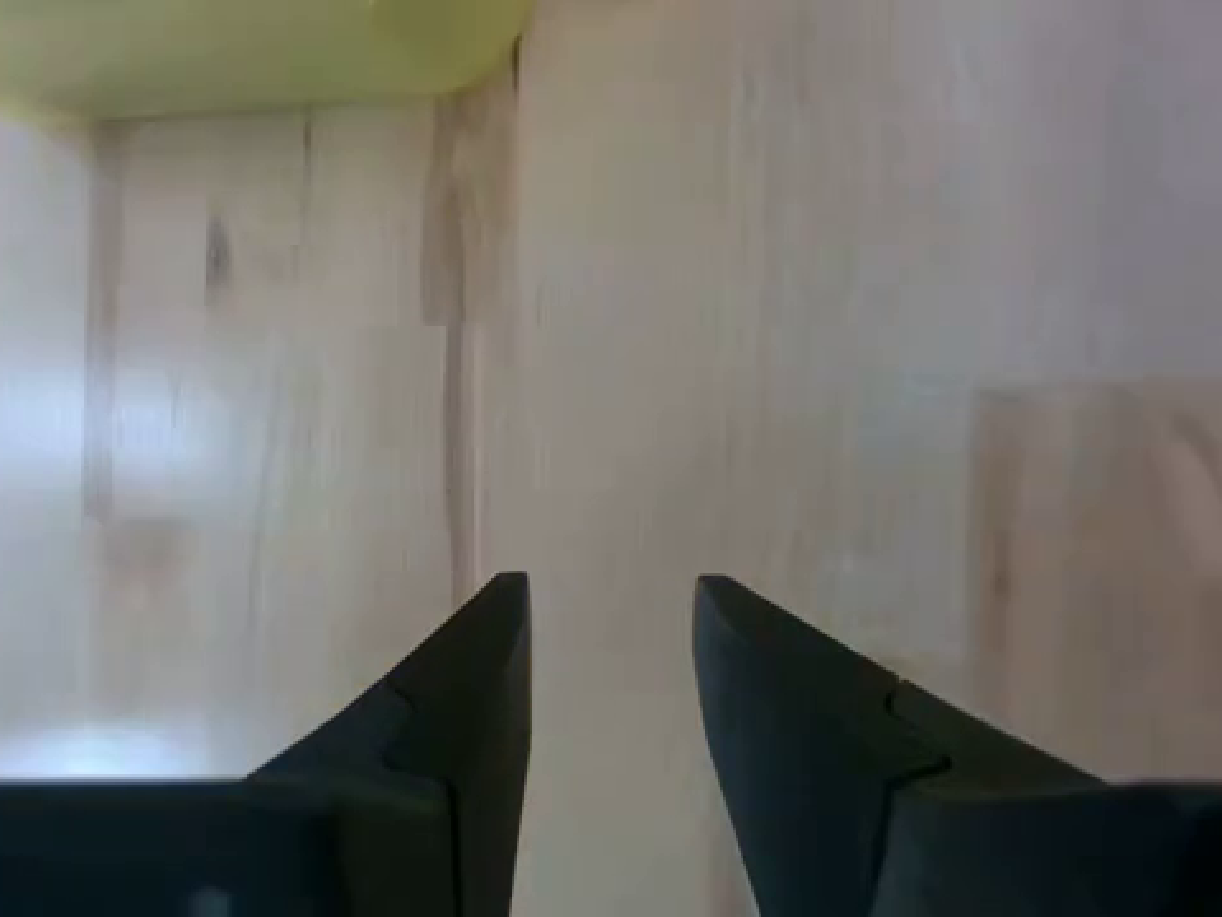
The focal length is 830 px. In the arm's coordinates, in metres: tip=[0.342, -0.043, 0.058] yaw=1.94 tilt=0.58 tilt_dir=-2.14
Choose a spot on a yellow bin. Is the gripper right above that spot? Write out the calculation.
Yellow bin: at (100, 59)
Going straight down, the gripper lands at: (695, 592)
Error right in the picture ≈ -0.114 m
Error up in the picture ≈ 0.111 m
Picture right, in the arm's axes = (cos(yaw), sin(yaw)) = (cos(1.94), sin(1.94)) = (-0.361, 0.933)
Picture up, in the arm's axes = (-sin(yaw), cos(yaw)) = (-0.933, -0.361)
Move = error right × picture right + error up × picture up = -0.114 × (-0.361, 0.933) + 0.111 × (-0.933, -0.361) = (-0.062, -0.146) m
New position = tip + move = (0.342, -0.043) + (-0.062, -0.146) = (0.280, -0.189) m
Distance to move = √((-0.062)² + (-0.146)²) = 0.159 m
Lined up (within 0.02 m)? 0.159 ≥ 0.02, so no
